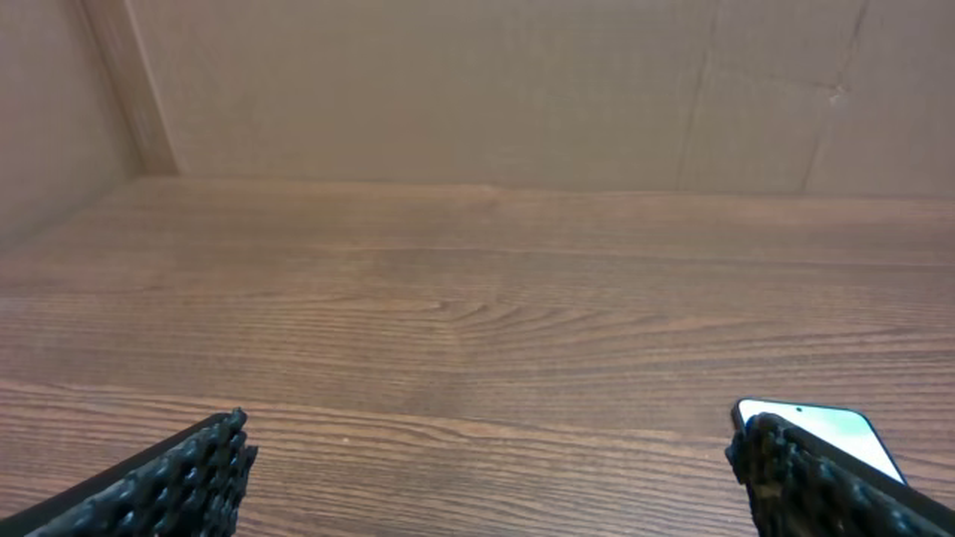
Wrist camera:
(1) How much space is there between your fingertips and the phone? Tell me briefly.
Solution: Close to 29.2 centimetres.
